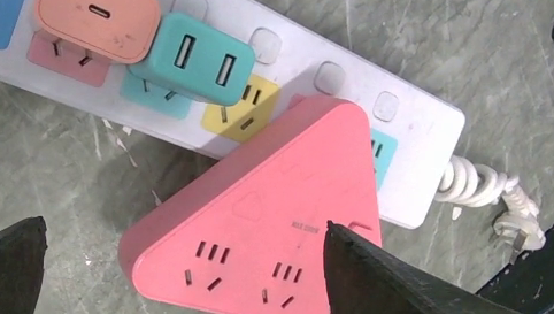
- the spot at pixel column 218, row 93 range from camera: 19cm
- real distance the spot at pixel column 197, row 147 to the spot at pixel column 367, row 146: 8cm
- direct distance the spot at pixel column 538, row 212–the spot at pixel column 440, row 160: 12cm
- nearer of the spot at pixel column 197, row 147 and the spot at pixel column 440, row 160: The spot at pixel column 197, row 147
